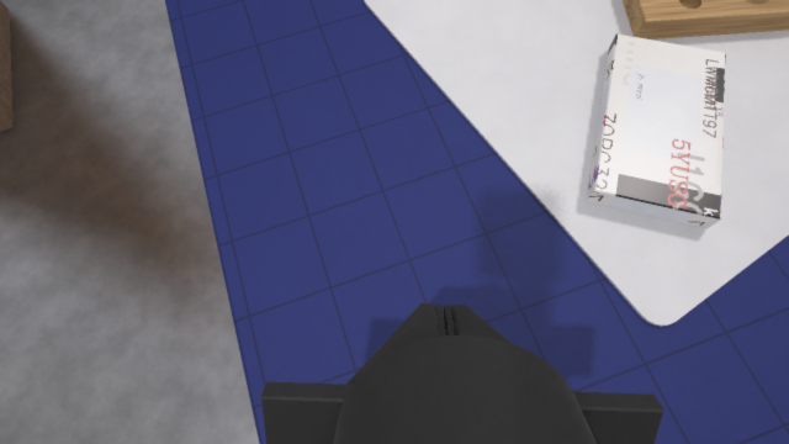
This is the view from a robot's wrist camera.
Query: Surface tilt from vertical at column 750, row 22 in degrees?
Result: 0 deg
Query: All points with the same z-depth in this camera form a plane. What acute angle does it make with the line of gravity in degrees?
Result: 67 deg
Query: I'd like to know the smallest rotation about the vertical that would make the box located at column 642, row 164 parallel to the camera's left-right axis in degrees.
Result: 74 deg
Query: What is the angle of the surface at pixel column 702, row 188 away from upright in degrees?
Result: 90 deg
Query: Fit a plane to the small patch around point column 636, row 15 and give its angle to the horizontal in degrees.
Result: 89 deg
